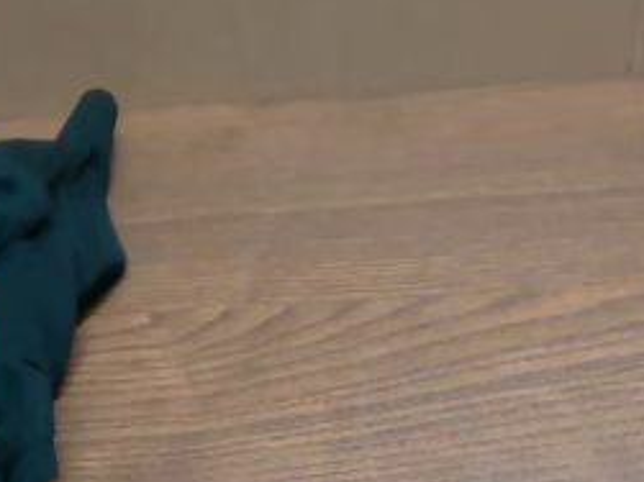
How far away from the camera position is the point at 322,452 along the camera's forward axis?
0.326m

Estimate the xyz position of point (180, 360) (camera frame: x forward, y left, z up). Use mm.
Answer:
(376, 64, -53)

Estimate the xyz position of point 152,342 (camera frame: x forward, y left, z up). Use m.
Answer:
(0.388, 0.079, -0.047)

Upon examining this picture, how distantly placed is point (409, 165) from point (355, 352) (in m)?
0.179

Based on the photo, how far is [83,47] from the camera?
59.4 cm

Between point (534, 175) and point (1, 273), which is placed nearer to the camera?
point (1, 273)

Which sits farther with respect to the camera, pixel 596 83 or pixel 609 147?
pixel 596 83

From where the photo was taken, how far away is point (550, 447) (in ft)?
1.056

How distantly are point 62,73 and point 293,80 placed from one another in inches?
6.70

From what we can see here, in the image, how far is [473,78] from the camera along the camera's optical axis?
2.018 feet

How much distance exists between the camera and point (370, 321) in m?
0.391

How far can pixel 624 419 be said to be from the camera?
1.086 ft

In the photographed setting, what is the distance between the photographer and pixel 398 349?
0.374 meters

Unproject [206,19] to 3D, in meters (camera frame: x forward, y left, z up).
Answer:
(0.583, 0.082, 0.158)

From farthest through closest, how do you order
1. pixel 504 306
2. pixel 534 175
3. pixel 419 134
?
pixel 419 134 → pixel 534 175 → pixel 504 306

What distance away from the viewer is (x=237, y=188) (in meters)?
0.508

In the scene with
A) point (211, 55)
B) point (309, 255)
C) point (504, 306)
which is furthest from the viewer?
point (211, 55)

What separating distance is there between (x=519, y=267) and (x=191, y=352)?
167mm

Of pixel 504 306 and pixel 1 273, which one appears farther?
pixel 504 306

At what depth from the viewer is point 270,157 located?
53.9cm

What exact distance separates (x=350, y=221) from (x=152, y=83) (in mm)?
227

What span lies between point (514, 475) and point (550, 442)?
0.022m

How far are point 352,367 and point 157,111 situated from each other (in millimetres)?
323
